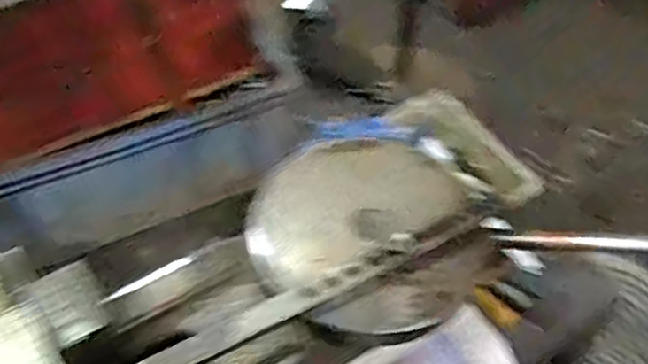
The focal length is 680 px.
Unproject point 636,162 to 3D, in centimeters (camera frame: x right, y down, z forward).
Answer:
(81.1, -5.0, 175.1)

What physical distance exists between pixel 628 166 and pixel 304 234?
1.454 metres

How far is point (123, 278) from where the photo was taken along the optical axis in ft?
2.300

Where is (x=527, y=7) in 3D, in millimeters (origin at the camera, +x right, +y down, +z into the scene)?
(524, -450, 1745)

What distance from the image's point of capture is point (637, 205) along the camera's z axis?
1.813 m

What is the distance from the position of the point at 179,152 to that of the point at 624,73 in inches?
55.20

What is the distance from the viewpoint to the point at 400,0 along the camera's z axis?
1.776 metres

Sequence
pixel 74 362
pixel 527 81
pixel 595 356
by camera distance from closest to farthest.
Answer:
pixel 74 362
pixel 595 356
pixel 527 81

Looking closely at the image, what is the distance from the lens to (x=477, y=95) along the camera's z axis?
6.600 ft

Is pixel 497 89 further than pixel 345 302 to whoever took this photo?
Yes

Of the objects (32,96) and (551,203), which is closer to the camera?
(32,96)

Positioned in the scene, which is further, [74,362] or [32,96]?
[32,96]

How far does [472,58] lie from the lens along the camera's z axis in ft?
6.195

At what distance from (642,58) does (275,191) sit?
140.1 centimetres

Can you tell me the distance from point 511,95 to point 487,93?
80 mm

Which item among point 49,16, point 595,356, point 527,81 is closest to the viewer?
point 49,16

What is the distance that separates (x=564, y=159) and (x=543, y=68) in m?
0.265

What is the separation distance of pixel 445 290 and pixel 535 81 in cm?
149.2

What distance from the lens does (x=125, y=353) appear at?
537mm

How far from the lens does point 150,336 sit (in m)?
0.549

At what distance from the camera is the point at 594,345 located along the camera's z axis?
138.7cm

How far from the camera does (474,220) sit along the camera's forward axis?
0.563m

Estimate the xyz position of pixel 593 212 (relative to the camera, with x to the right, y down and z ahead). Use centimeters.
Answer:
(75.3, 8.4, 189.4)
